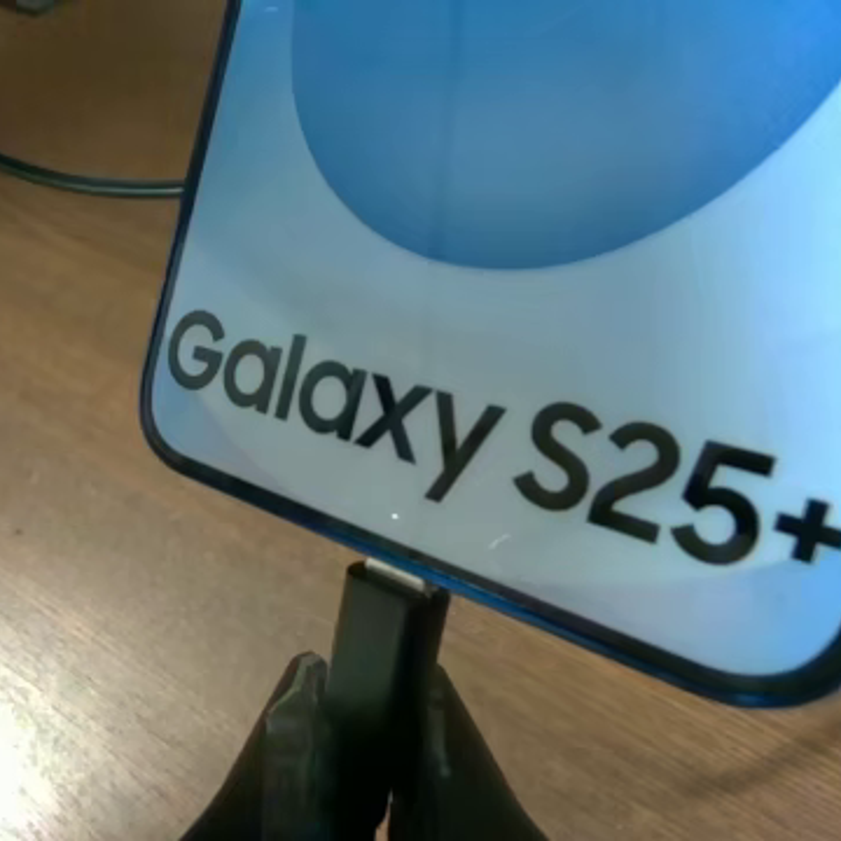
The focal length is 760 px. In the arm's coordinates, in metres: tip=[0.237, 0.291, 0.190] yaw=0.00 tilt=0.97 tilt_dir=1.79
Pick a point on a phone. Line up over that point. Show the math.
Phone: at (594, 237)
Going straight down, the gripper lands at: (381, 697)
Error right in the picture ≈ 0.033 m
Error up in the picture ≈ 0.029 m
Picture right, in the arm's axes = (cos(yaw), sin(yaw)) = (cos(0.00), sin(0.00)) = (1.000, 0.000)
Picture up, in the arm's axes = (-sin(yaw), cos(yaw)) = (0.000, 1.000)
Move = error right × picture right + error up × picture up = 0.033 × (1.000, 0.000) + 0.029 × (0.000, 1.000) = (0.033, 0.029) m
Target = tip + move = (0.237, 0.291) + (0.033, 0.029) = (0.270, 0.320) m
Length of the move = √(0.033² + 0.029²) = 0.044 m
Lined up already (within 0.02 m)? 0.044 ≥ 0.02, so no
